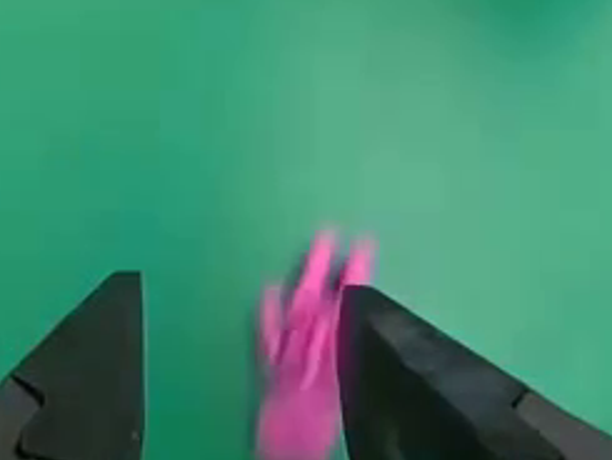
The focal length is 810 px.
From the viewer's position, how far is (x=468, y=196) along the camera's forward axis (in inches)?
6.11

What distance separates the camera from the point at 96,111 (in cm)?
14.9

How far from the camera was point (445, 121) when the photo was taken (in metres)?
0.16

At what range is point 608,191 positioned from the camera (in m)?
0.16

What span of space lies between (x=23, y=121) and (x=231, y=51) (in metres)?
0.04

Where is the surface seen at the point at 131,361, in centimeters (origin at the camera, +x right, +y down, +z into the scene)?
(-1.9, 1.4, 8.6)

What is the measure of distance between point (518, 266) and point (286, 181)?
0.04 meters

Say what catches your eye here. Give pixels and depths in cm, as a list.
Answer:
- purple trinket (303,358): 14.1 cm

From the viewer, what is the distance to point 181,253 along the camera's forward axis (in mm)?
144

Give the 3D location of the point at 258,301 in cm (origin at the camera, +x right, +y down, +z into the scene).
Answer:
(-0.9, 1.2, 14.3)

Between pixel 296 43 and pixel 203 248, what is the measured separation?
4.5 centimetres

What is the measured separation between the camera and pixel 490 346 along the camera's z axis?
5.83 inches

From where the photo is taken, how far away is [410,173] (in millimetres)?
155

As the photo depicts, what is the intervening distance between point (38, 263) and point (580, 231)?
9.8 cm

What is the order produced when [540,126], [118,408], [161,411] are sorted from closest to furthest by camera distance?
[118,408]
[161,411]
[540,126]

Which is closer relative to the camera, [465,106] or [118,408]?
[118,408]

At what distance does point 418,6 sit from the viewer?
165mm

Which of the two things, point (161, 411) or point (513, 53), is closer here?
point (161, 411)
